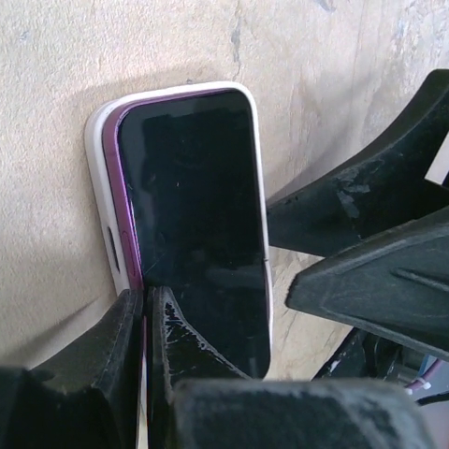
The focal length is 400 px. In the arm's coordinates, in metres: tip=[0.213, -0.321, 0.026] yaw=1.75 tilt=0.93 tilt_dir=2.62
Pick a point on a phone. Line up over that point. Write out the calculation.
Phone: at (173, 139)
Spot straight below the gripper: (119, 284)
Gap right in the image ≈ 0.011 m
Gap up in the image ≈ 0.057 m
Image right, in the arm's axes = (cos(yaw), sin(yaw)) = (cos(1.75), sin(1.75)) = (-0.178, 0.984)
Image up, in the arm's axes = (-sin(yaw), cos(yaw)) = (-0.984, -0.178)
Move = gap right × image right + gap up × image up = 0.011 × (-0.178, 0.984) + 0.057 × (-0.984, -0.178) = (-0.058, 0.001) m
Goal = tip + move = (0.213, -0.321) + (-0.058, 0.001) = (0.155, -0.320) m
Length of the move = √((-0.058)² + 0.001²) = 0.058 m
Lined up to begin with (within 0.02 m)? 0.058 ≥ 0.02, so no
